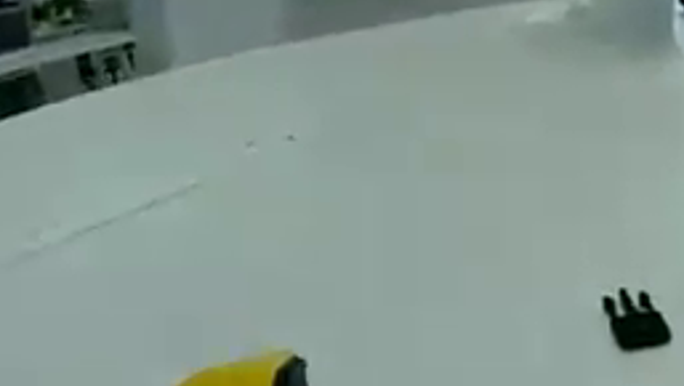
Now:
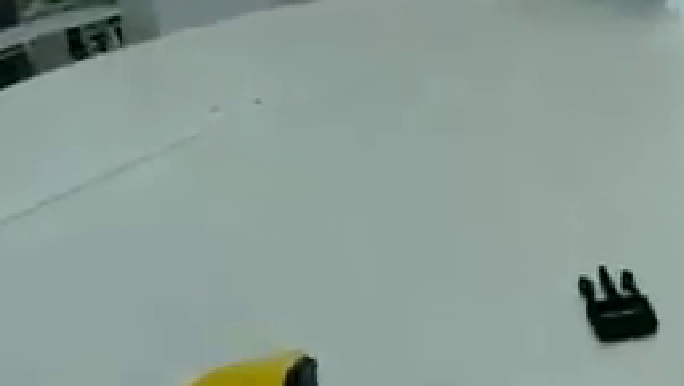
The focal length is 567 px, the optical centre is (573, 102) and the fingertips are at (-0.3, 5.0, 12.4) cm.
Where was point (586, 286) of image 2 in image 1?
[609, 304]
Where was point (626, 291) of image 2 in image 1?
[643, 308]
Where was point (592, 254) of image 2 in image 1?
[610, 278]
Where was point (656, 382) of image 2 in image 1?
out of view
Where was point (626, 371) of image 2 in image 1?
[643, 380]
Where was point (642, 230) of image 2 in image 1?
[653, 254]
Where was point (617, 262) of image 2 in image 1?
[635, 284]
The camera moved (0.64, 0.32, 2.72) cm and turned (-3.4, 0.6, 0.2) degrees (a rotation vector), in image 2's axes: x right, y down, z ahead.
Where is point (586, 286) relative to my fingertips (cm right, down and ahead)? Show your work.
Match in image 1: (609, 304)
Lens distortion: too large to triangulate
Depth ≈ 17.8 cm
Right of the camera ≈ 0.4 cm
Down from the camera ≈ 6.0 cm
From the fingertips = (right, down, depth) − fingertips = (0.4, 6.0, 17.8) − (-0.3, 5.0, 12.4) = (0.7, 1.0, 5.4) cm
Between the fingers? no
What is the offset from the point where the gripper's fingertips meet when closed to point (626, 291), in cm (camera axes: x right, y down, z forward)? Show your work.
Match in image 1: (643, 308)
Lens distortion: too large to triangulate
Depth ≈ 17.7 cm
Right of the camera ≈ 1.7 cm
Down from the camera ≈ 6.1 cm
From the fingertips = (right, down, depth) − fingertips = (1.7, 6.1, 17.7) − (-0.3, 5.0, 12.4) = (2.0, 1.1, 5.3) cm
Between the fingers? no
